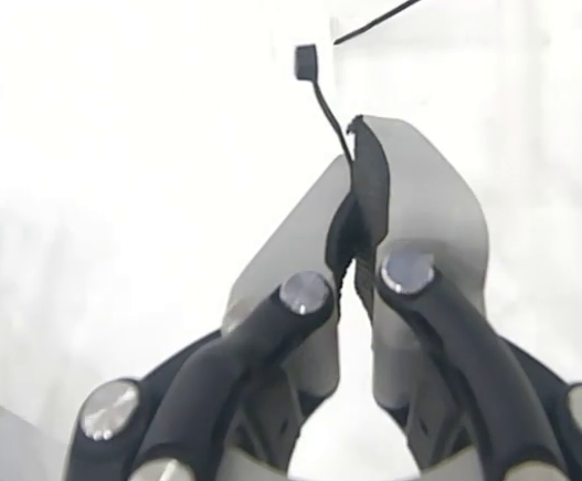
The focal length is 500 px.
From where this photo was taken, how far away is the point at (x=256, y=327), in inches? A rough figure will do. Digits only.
3
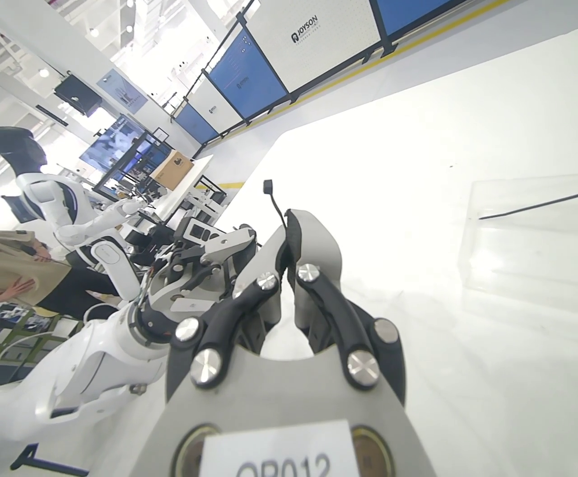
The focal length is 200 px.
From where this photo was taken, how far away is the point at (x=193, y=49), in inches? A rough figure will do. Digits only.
148
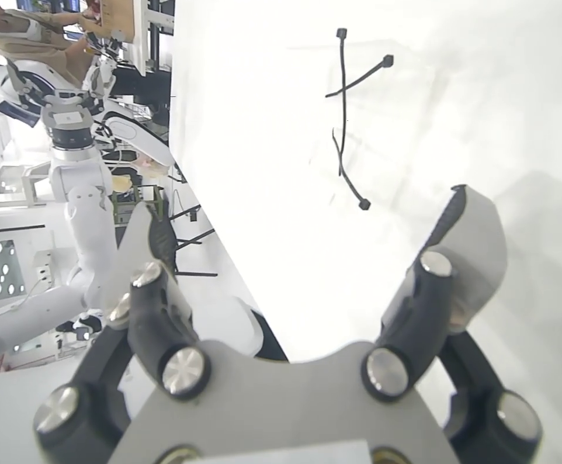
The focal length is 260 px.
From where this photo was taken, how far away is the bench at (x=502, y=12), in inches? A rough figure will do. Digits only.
4
